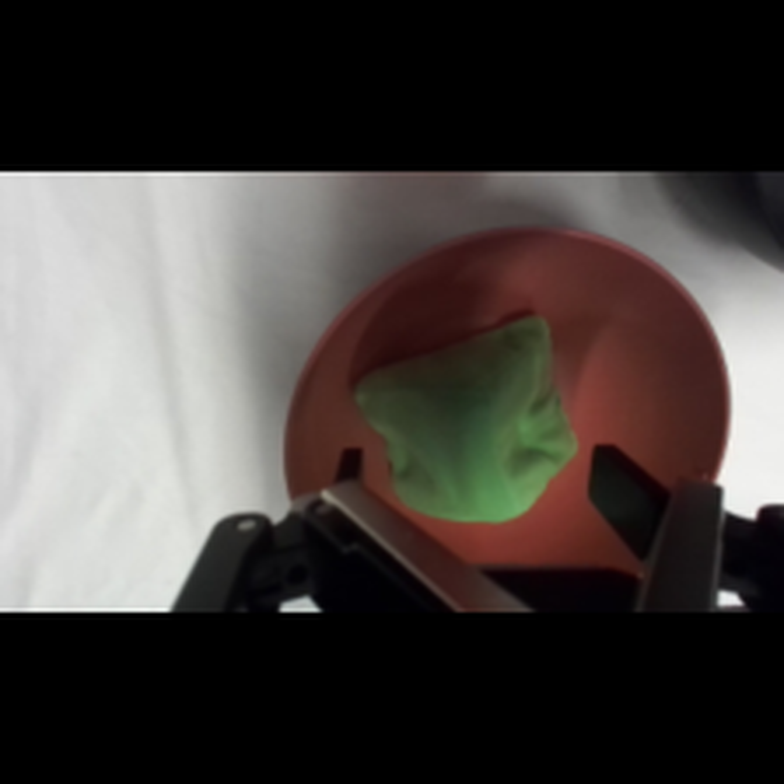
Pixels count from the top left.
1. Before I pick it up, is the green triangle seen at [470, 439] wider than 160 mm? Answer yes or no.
no
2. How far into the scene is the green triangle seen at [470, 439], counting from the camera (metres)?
0.180 m.
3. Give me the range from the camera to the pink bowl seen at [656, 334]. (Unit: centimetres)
It's about 17.0 cm away.
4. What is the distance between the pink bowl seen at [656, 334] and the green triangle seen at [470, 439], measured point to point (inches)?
approx 3.4 in
